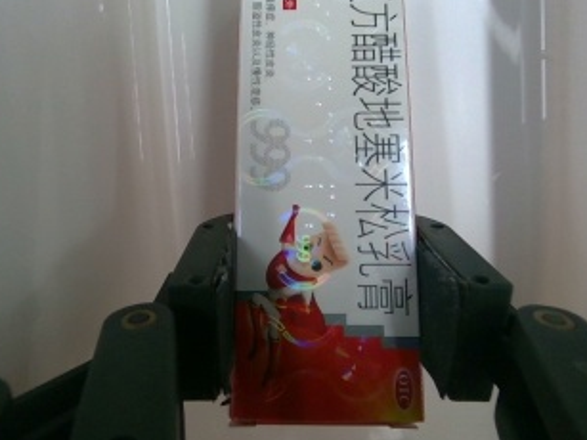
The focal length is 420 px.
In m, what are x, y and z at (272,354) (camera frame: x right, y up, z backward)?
(-0.004, -0.028, -0.086)

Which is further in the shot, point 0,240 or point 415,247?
point 0,240

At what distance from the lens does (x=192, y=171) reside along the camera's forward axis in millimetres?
167

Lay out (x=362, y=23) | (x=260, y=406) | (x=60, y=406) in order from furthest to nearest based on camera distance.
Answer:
(x=362, y=23) > (x=260, y=406) > (x=60, y=406)

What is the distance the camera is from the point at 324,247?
91 mm

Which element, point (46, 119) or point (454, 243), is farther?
point (46, 119)

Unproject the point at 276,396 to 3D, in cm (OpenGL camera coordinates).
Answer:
(-0.4, -3.6, -8.4)

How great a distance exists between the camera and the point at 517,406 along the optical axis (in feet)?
0.222

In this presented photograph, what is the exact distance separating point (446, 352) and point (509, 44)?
14.5cm

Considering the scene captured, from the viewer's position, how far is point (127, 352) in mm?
60

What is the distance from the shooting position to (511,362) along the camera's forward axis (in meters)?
0.069

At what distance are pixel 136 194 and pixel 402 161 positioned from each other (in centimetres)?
11.3

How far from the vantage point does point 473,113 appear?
17.1 centimetres

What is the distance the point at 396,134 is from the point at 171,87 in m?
0.104

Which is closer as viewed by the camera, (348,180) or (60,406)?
(60,406)

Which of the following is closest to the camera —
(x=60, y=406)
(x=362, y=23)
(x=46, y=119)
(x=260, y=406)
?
(x=60, y=406)

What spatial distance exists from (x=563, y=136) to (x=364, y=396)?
152mm

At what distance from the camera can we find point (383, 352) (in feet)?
0.282

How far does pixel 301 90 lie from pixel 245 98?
13 mm

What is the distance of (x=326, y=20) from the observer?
0.345 ft

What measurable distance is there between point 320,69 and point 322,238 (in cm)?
4.1

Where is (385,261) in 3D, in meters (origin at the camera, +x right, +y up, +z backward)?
(0.020, -0.009, -0.090)

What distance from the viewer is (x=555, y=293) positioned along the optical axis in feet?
0.596
